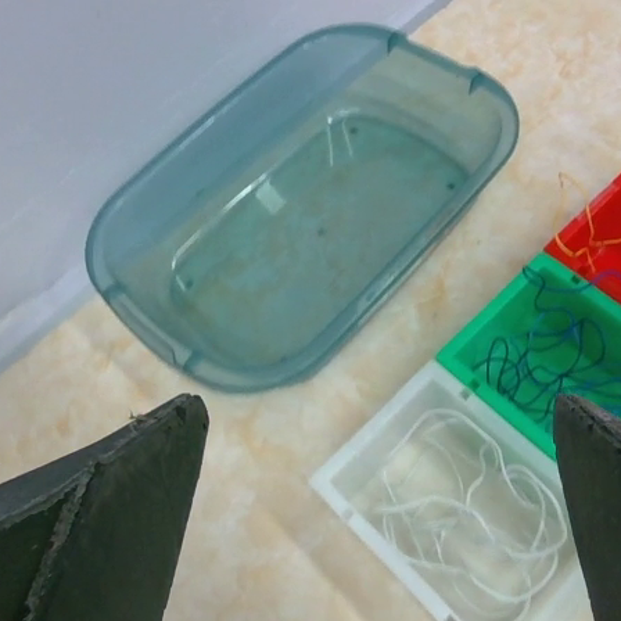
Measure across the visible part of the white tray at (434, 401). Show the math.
Physical span: about 18.1 cm
Edges: (374, 417), (571, 620)
Span in the image = sqrt((571 - 374)^2 + (620 - 417)^2) = 283 px
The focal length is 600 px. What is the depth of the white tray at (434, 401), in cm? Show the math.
Depth = focal length * physical span / span in the image = 600 * 18.1 / 283 = 38.4 cm
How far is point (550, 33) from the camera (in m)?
0.667
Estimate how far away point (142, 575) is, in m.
0.110
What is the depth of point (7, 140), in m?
0.461
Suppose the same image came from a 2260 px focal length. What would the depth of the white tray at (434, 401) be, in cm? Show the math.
Depth = focal length * physical span / span in the image = 2260 * 18.1 / 283 = 144.5 cm
